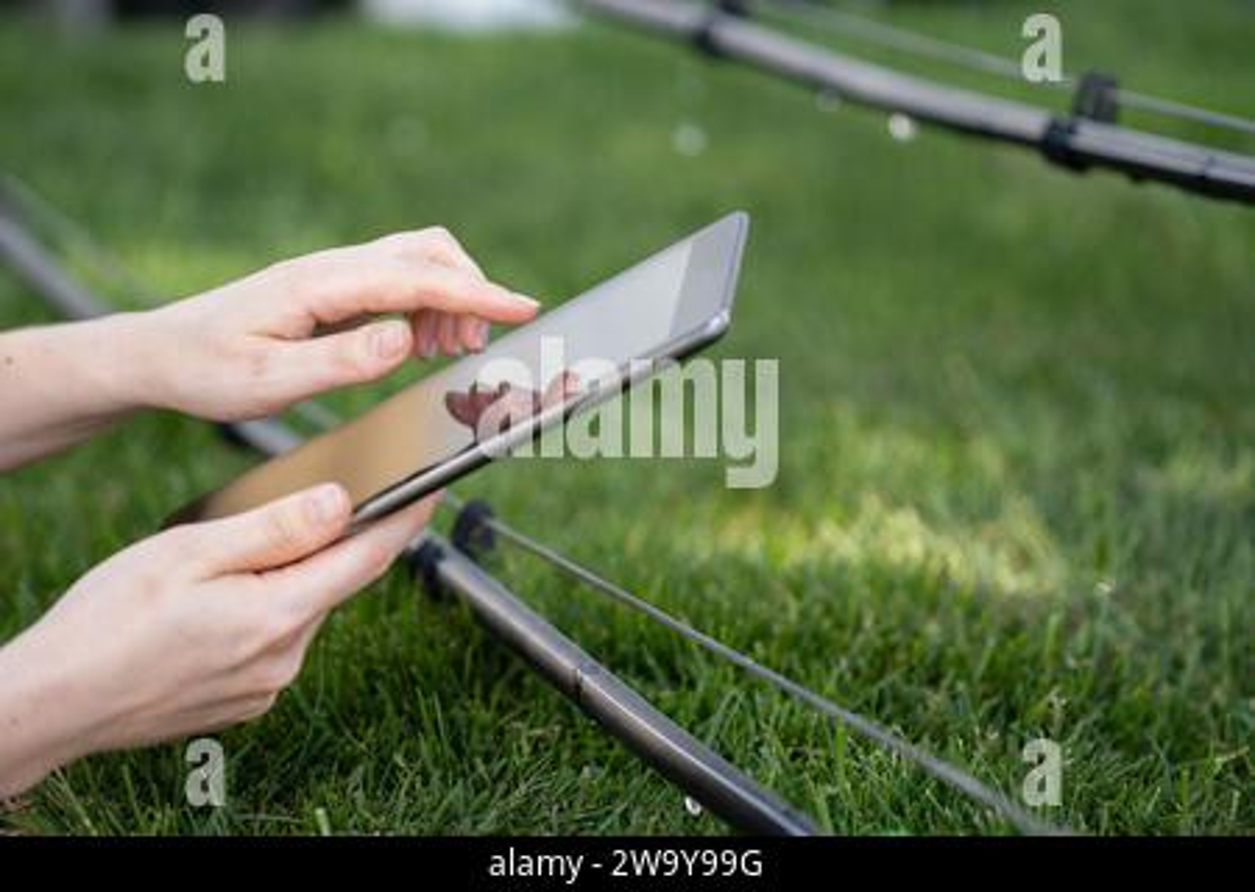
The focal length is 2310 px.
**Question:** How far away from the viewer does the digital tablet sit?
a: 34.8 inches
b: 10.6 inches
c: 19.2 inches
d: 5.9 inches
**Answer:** a

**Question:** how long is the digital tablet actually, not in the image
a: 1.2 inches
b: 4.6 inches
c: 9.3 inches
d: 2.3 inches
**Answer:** c

